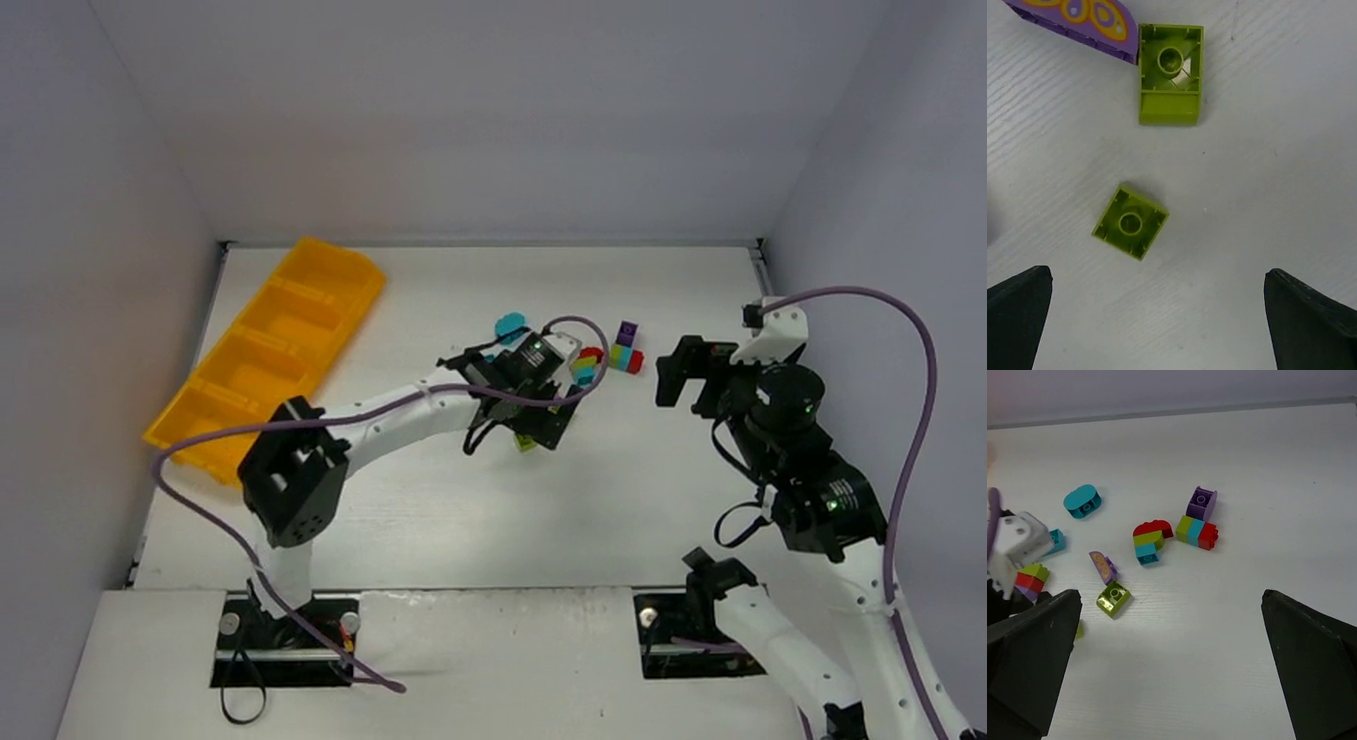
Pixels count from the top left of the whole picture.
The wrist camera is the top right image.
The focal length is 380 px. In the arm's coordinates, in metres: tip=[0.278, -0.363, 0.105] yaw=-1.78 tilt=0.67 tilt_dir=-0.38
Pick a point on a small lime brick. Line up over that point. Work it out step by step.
Small lime brick: pixel (1131, 220)
Spot straight below the gripper: (1143, 234)
Gap right in the image ≈ -0.007 m
Gap up in the image ≈ 0.008 m
Image right, in the arm's axes = (cos(yaw), sin(yaw)) = (cos(-1.78), sin(-1.78)) = (-0.208, -0.978)
Image up, in the arm's axes = (-sin(yaw), cos(yaw)) = (0.978, -0.208)
Move = gap right · image right + gap up · image up = -0.007 · (-0.208, -0.978) + 0.008 · (0.978, -0.208) = (0.009, 0.005) m
Target = tip + move = (0.278, -0.363) + (0.009, 0.005) = (0.287, -0.358) m
Distance to move = √(0.009² + 0.005²) = 0.010 m
Lined up before the move (within 0.02 m)? 0.010 < 0.02, so yes
